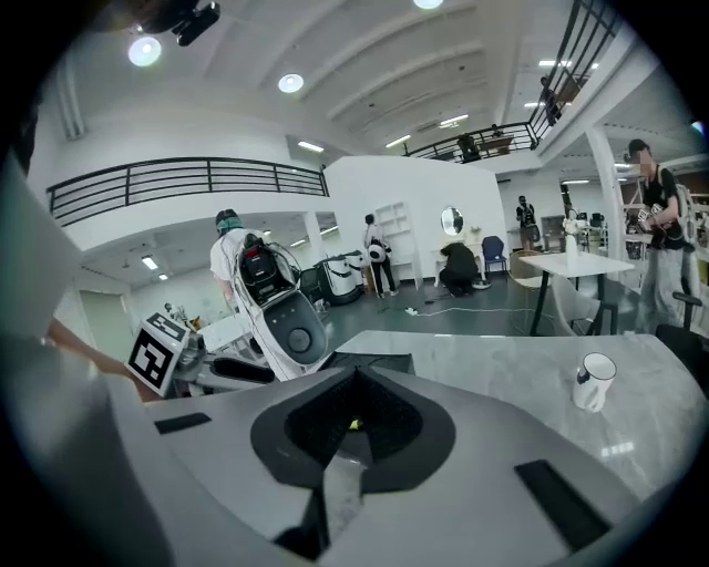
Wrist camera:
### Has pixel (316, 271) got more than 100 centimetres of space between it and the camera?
yes

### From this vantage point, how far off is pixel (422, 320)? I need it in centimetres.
Its depth is about 215.5 centimetres.

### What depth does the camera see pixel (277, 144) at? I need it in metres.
It's about 3.274 metres away.

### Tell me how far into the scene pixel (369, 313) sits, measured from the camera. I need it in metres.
Around 2.808 metres.

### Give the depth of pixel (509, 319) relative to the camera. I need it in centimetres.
155.3 centimetres from the camera.

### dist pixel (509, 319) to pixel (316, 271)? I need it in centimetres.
About 323.3 centimetres.

